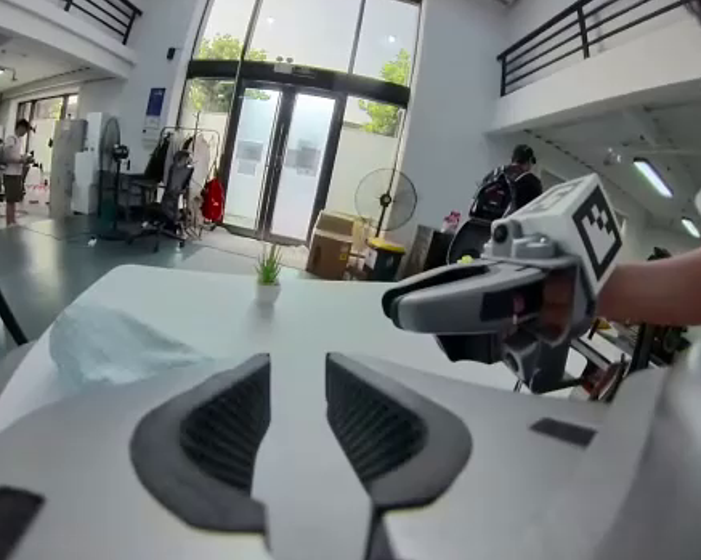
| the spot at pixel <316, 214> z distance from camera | 334 cm |
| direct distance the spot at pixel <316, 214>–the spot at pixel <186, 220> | 180 cm |
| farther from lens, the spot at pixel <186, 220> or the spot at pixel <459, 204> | the spot at pixel <459, 204> |
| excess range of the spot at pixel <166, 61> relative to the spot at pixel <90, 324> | 177 cm |
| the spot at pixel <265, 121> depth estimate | 281 cm |
